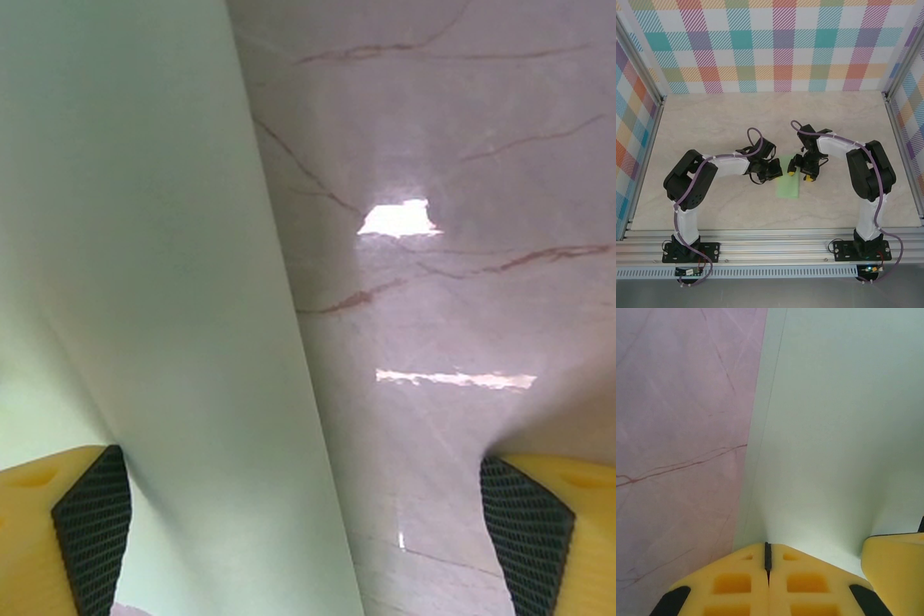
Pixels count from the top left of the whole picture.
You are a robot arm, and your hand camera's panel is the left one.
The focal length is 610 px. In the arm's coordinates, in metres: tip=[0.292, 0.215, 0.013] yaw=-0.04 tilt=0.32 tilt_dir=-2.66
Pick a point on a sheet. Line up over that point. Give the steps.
Sheet: at (46, 151)
Where the gripper would land: (321, 443)
Error right in the image: about -0.036 m
Error up in the image: about 0.049 m
Image right, in the arm's axes = (cos(yaw), sin(yaw)) = (cos(-0.04), sin(-0.04)) = (0.999, -0.040)
Image up, in the arm's axes = (-sin(yaw), cos(yaw)) = (0.040, 0.999)
Move = error right * image right + error up * image up = -0.036 * (0.999, -0.040) + 0.049 * (0.040, 0.999) = (-0.034, 0.050) m
Target = tip + move = (0.292, 0.215) + (-0.034, 0.050) = (0.258, 0.265) m
Distance to move = sqrt((-0.034)^2 + 0.050^2) = 0.060 m
Lined up before moving (within 0.02 m)? 0.060 >= 0.02, so no
